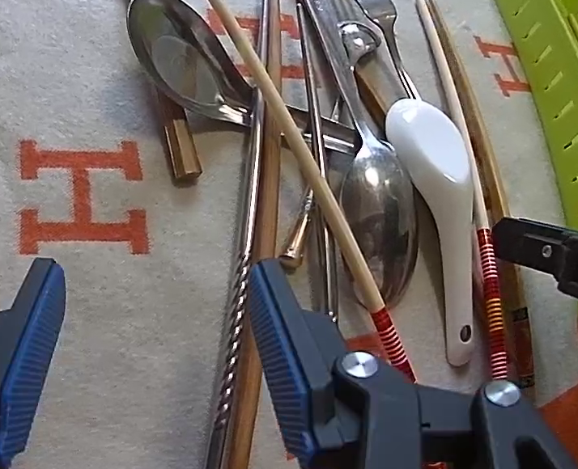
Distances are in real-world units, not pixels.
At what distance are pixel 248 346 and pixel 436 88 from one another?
0.558ft

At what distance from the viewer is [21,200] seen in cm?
15.6

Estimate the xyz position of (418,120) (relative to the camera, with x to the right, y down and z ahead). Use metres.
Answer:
(0.059, -0.048, 0.214)

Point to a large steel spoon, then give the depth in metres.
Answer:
(378, 209), 0.197 metres

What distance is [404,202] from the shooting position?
0.202 m

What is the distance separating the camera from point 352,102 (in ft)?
0.695

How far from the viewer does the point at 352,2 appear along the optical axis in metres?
0.234

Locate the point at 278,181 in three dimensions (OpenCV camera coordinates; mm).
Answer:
(-4, -20, 187)

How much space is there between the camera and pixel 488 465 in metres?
0.069

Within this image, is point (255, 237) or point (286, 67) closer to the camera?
point (255, 237)

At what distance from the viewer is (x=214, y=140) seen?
0.192 metres

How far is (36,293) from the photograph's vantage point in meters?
0.096

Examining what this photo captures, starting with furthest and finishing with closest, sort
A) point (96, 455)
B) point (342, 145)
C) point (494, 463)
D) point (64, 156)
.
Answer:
point (342, 145) → point (64, 156) → point (96, 455) → point (494, 463)

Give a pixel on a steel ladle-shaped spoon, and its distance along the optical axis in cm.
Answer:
(184,64), 18.0 cm

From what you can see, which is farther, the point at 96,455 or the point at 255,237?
the point at 255,237

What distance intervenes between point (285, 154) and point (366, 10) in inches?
3.60

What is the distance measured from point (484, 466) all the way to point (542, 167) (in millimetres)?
238

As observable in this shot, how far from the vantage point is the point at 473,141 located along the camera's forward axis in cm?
24.7

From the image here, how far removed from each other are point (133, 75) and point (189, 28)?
3.1cm
